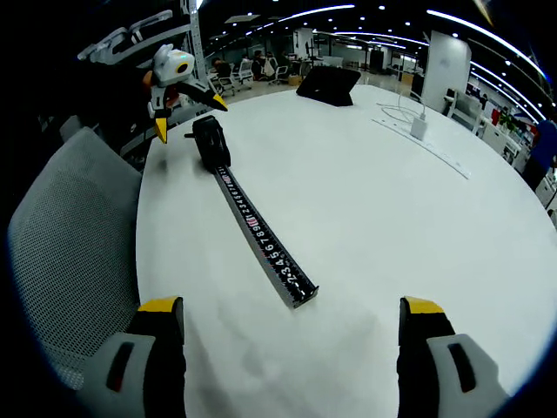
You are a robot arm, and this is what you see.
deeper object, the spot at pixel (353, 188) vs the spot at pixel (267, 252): The spot at pixel (353, 188).
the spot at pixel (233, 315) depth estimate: 14.6 cm.
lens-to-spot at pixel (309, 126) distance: 38.5 cm.
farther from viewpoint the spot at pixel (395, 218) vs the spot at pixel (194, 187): The spot at pixel (194, 187).
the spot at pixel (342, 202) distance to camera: 22.7 cm.
